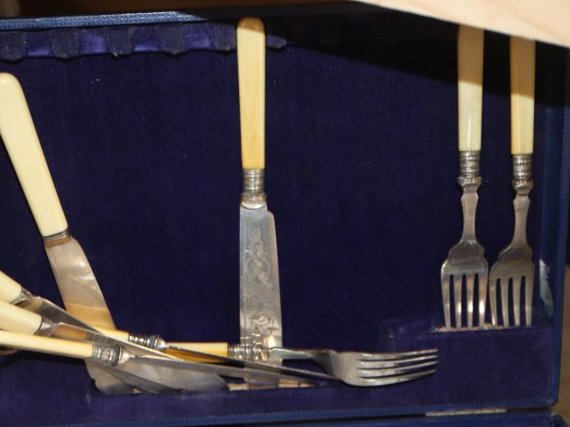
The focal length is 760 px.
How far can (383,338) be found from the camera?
0.64 m

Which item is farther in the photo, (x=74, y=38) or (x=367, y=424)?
(x=367, y=424)

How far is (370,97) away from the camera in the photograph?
1.93 ft

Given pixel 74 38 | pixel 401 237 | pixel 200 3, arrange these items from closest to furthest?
pixel 74 38 → pixel 401 237 → pixel 200 3

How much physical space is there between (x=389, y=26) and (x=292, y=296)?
23cm

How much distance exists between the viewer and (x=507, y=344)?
2.11 feet

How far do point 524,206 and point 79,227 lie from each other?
35cm

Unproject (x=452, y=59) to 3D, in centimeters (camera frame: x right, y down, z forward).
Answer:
(13, -12, 59)

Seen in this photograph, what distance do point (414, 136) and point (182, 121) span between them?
18 centimetres

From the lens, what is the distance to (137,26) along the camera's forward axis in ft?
1.76

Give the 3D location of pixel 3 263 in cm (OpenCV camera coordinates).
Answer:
(-22, 4, 59)

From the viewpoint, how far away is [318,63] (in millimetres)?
573

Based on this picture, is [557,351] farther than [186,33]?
Yes

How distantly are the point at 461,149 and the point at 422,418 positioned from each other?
234 mm

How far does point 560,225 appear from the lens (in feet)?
2.07

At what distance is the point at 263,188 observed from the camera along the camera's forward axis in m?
0.59

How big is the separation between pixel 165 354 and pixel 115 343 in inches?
1.8

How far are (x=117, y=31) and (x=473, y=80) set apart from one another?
10.3 inches

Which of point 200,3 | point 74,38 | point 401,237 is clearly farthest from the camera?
point 200,3

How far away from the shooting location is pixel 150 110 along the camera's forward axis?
57 centimetres

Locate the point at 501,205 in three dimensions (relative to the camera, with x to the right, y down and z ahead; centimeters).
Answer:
(17, -1, 63)

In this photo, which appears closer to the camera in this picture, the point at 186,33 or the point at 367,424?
the point at 186,33

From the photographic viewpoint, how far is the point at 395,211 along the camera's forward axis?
0.62 meters
